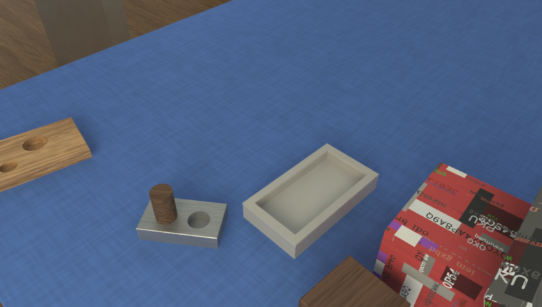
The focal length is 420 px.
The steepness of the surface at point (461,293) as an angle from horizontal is 90°.
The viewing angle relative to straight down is 49°.
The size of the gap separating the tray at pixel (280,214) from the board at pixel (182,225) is 1.4 centimeters.
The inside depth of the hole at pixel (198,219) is 0.9 centimeters.
